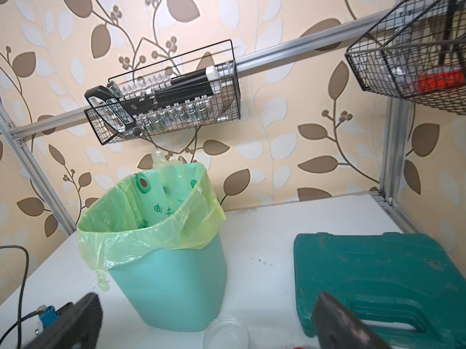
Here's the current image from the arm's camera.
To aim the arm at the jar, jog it 3.2 cm right and 21.3 cm down.
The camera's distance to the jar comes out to 27.6 cm.
